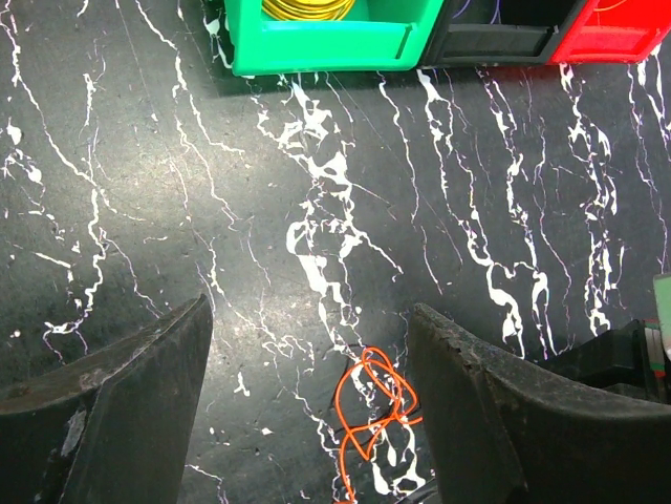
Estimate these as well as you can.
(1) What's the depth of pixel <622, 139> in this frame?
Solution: 43.7 cm.
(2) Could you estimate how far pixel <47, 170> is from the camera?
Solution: 22.7 cm.
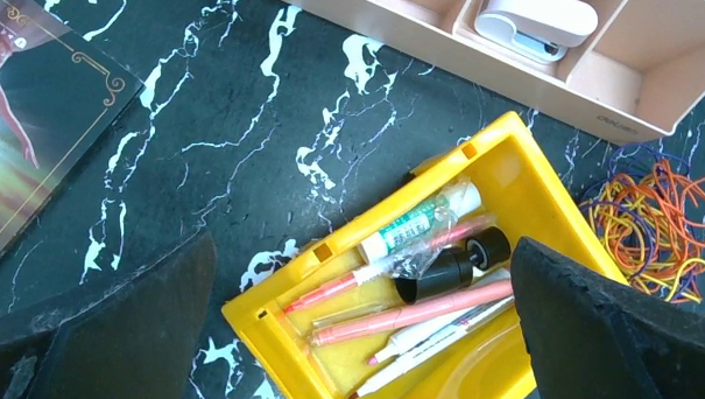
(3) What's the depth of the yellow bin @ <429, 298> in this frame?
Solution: 29.3 cm.
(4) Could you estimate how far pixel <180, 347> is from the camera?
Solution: 12.6 cm.
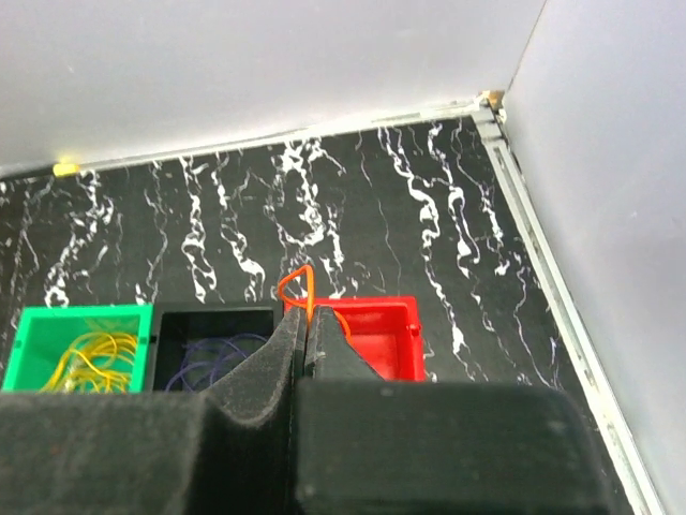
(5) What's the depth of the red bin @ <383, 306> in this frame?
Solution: 42.6 cm.
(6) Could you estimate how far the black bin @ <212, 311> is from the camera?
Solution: 42.2 cm.
